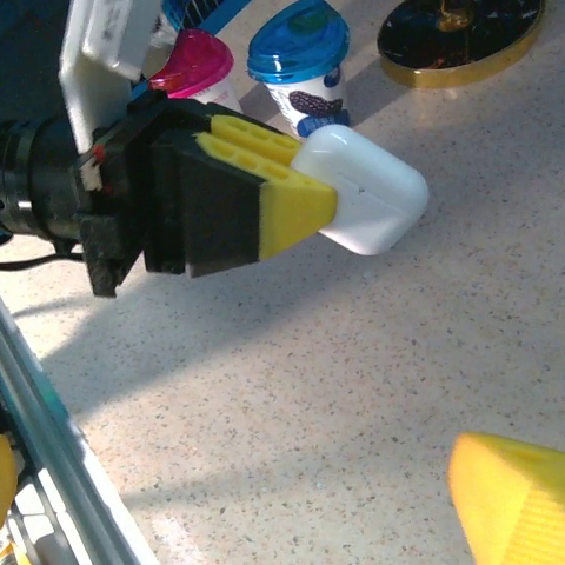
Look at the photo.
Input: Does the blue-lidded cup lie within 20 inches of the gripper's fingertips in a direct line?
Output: Yes
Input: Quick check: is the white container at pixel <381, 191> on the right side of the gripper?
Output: Yes
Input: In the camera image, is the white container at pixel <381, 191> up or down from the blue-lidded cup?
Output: down
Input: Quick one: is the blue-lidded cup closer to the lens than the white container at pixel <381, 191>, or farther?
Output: farther
